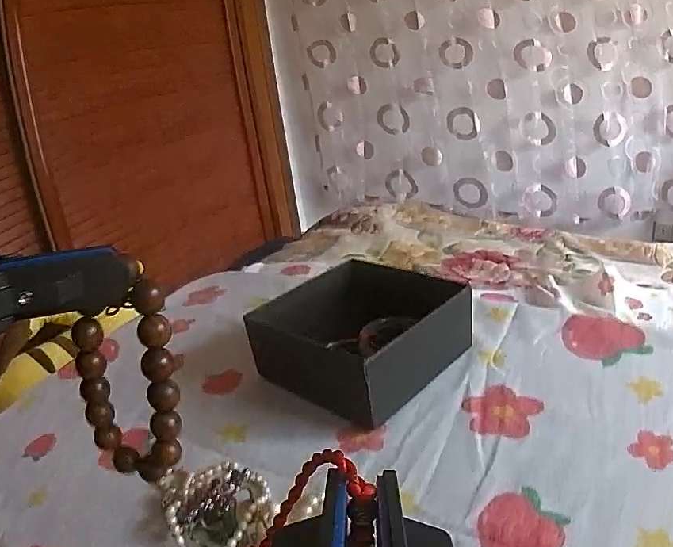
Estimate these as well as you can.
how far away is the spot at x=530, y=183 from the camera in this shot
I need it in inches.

About 79.0 inches.

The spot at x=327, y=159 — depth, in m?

About 2.426 metres.

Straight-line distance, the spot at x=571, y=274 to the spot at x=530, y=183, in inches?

About 40.4 inches.

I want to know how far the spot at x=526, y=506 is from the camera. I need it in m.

About 0.230 metres.

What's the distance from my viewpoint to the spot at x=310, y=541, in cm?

About 8.5 centimetres.

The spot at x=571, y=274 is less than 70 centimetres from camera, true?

No.

